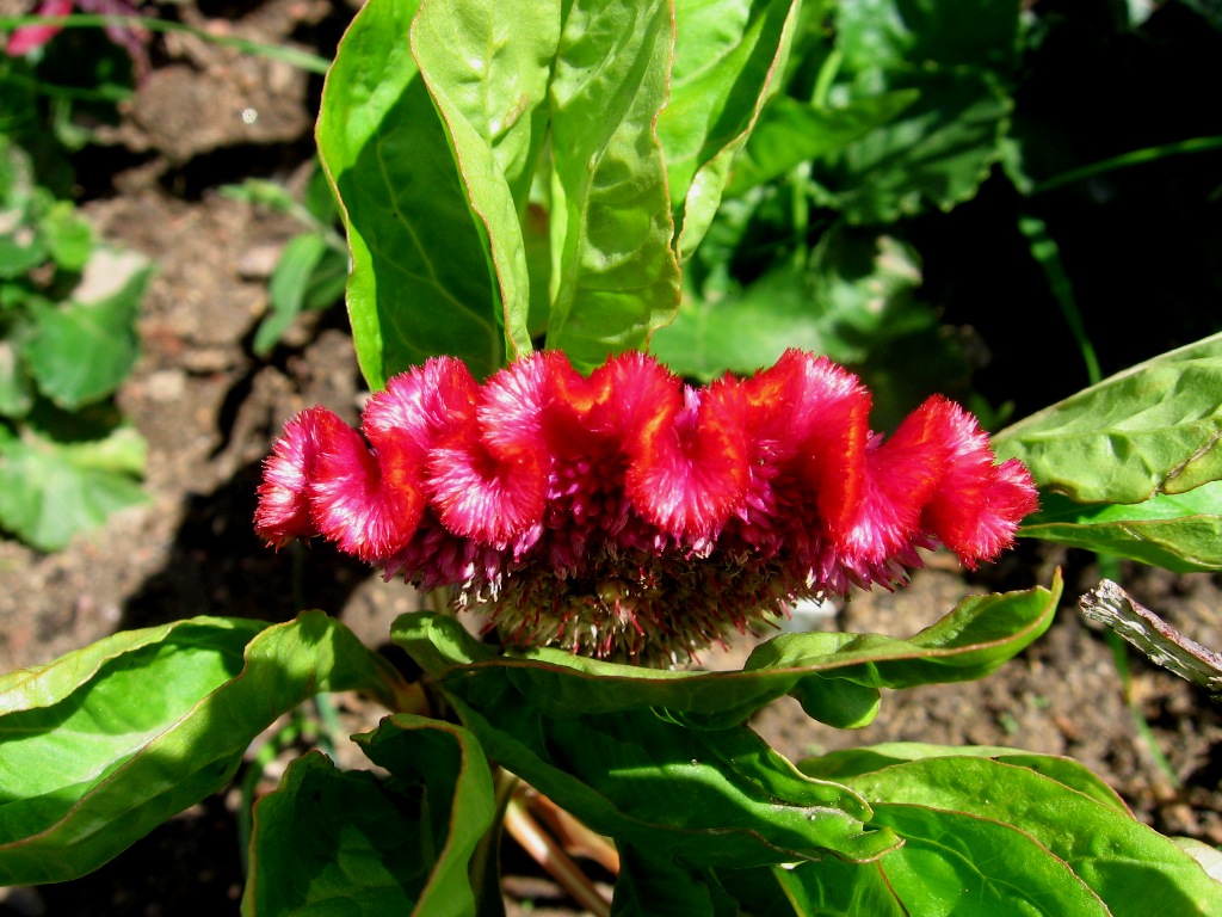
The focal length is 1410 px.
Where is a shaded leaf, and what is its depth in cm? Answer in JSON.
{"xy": [763, 674], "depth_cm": 17.3}
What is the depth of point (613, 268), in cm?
20.0
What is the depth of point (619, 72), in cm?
19.3
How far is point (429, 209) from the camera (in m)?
0.213
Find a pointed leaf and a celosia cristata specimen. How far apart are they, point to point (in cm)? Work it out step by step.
Pointed leaf: pixel (666, 779), depth ≈ 19.9 cm
Celosia cristata specimen: pixel (641, 498), depth ≈ 16.5 cm
Difference across the image ≈ 4.1 cm
Depth difference = 19.9 - 16.5 = 3.4 cm
Total distance = sqrt(difference across the image^2 + depth difference^2) = sqrt(4.1^2 + 3.4^2) = 5.3 cm
